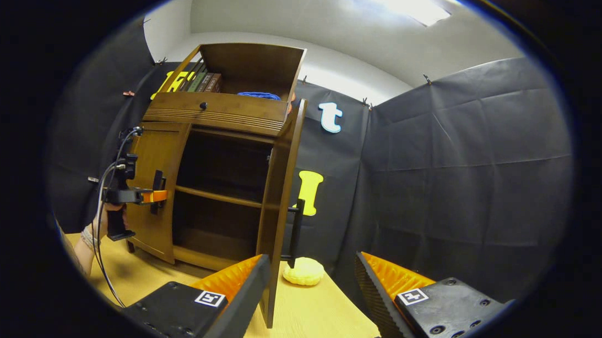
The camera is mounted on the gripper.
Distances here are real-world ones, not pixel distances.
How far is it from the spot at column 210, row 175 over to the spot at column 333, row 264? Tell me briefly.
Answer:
Somewhere around 1.091 meters.
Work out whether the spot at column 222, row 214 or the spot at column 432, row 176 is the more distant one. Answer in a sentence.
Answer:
The spot at column 222, row 214 is the farther one.
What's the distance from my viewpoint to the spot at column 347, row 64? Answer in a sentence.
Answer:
I'd estimate 1.794 meters.
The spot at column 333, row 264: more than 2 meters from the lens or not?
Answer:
no
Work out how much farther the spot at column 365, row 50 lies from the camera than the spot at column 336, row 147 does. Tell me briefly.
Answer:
About 0.472 meters further away.
